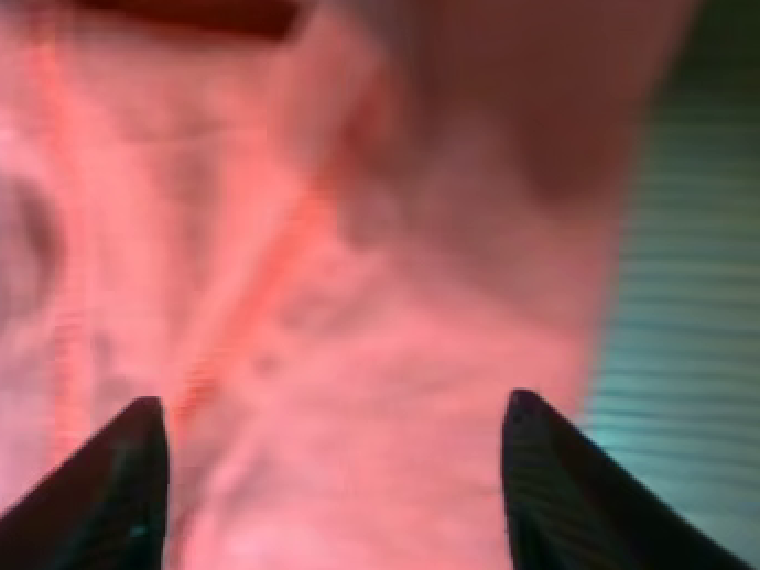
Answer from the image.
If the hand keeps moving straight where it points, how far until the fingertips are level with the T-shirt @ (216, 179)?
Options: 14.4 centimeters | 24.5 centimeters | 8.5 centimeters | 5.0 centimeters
8.5 centimeters
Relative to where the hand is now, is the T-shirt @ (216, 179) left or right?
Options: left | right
left
